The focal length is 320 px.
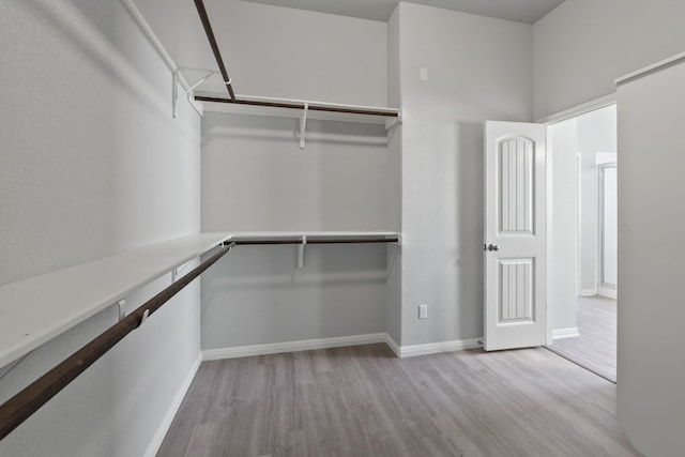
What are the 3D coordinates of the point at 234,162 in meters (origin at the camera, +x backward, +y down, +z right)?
(-2.65, -0.55, -0.90)

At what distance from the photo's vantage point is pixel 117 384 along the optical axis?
118 cm

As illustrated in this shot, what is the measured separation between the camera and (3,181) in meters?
0.69

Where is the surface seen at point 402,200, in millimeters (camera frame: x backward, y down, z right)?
(-2699, -236, 513)

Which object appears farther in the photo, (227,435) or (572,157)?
(572,157)

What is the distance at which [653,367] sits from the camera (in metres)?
1.62

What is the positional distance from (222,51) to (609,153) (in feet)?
17.9

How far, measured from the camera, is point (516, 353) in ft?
9.08

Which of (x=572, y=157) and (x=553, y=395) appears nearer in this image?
(x=553, y=395)

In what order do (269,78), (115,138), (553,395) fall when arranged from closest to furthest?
1. (115,138)
2. (553,395)
3. (269,78)

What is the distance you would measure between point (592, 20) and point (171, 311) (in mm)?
3612

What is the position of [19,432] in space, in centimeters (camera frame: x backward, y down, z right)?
(-71, 46, -72)

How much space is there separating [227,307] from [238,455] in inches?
49.2

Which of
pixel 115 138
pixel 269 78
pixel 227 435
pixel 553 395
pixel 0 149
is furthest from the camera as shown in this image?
pixel 269 78

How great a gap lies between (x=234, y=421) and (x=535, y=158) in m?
3.09

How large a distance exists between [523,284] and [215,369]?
2706 millimetres

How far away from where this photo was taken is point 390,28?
2881mm

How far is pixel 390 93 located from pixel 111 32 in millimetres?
2250

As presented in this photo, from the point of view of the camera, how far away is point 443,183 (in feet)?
9.20

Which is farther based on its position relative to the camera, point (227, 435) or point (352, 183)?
point (352, 183)

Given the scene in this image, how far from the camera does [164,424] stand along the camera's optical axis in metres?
1.72

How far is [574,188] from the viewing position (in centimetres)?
305

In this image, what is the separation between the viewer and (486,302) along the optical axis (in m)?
2.78
